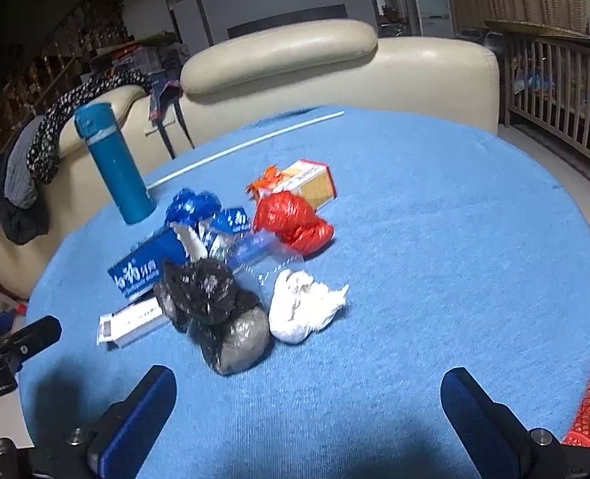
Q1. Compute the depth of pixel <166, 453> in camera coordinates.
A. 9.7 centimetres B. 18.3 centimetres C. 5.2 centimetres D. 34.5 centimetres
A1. B

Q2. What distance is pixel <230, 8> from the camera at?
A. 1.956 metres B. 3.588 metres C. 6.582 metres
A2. B

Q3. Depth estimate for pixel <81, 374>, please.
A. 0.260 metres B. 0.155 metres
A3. A

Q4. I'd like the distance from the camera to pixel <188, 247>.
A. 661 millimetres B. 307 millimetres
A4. B

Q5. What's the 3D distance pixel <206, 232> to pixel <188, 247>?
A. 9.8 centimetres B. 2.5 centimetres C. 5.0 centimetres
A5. C

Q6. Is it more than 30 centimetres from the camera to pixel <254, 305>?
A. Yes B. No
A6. B

